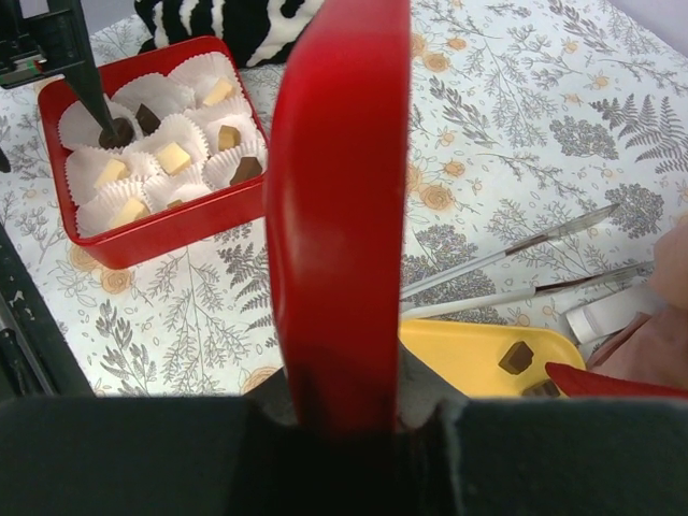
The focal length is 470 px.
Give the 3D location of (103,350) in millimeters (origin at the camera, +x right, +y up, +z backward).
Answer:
(-205, -80, -402)

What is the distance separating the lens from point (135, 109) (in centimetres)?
47.9

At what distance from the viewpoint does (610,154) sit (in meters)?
0.47

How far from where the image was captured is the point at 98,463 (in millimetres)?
31

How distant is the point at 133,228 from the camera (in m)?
0.39

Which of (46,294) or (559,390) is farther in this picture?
(46,294)

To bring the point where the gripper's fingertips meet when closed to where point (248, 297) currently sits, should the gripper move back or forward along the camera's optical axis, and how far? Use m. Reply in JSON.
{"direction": "forward", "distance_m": 0.268}

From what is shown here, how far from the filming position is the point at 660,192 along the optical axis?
0.45 meters

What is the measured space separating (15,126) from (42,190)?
0.09 m

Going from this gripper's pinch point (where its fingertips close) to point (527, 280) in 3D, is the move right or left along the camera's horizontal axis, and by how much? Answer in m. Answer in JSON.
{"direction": "right", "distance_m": 0.162}

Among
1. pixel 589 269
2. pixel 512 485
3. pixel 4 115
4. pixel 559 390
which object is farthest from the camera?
pixel 4 115

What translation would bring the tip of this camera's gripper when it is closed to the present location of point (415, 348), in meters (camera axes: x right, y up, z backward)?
(0.056, -0.057, -0.242)

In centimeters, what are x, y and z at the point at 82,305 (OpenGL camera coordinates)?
(-23.3, -4.3, -41.9)

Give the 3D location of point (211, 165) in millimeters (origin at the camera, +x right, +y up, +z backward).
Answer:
(-126, 89, -448)

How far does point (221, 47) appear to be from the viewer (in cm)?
47.4

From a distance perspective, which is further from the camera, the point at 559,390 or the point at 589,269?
the point at 589,269

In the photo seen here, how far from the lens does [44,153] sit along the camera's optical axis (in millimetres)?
487

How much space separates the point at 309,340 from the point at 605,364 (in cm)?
37.9

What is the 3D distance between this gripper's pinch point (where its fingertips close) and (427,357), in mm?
256

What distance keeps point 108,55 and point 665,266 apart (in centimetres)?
59.1

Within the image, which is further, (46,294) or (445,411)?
(46,294)

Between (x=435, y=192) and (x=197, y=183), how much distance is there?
22.9 cm

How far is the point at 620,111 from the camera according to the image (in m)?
0.49

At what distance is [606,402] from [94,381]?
43.5cm

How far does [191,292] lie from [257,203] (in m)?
0.10

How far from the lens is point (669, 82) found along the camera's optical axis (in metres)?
0.51

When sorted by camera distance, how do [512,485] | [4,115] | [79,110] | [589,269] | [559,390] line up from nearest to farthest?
[512,485] → [559,390] → [589,269] → [79,110] → [4,115]
